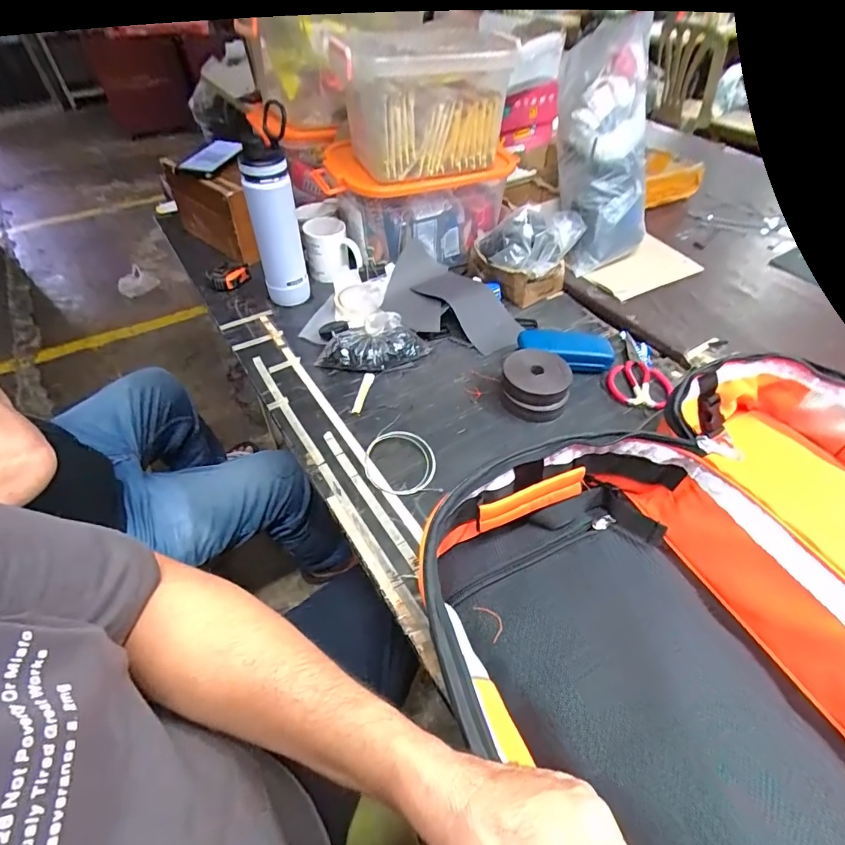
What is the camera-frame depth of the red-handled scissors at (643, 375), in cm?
74.5
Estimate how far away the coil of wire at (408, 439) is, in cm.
61.3
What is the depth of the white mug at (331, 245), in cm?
85.9
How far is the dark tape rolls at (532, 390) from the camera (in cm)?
67.2
